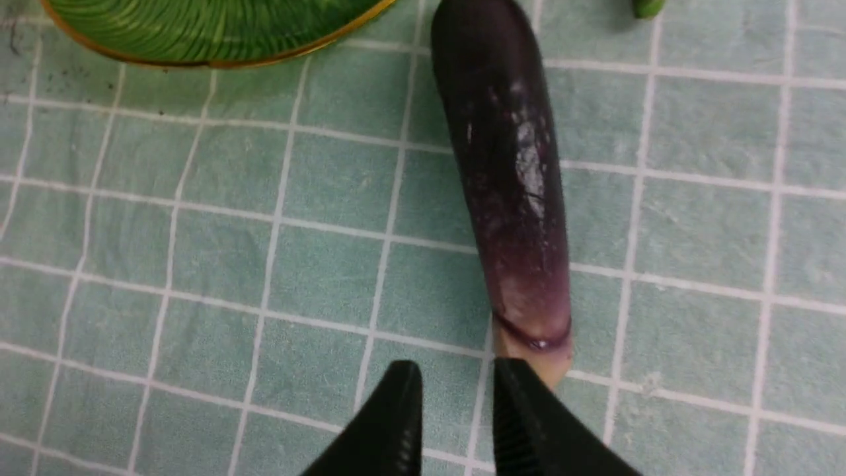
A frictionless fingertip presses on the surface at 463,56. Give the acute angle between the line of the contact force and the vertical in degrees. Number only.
16

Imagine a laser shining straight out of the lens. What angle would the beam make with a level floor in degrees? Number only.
74

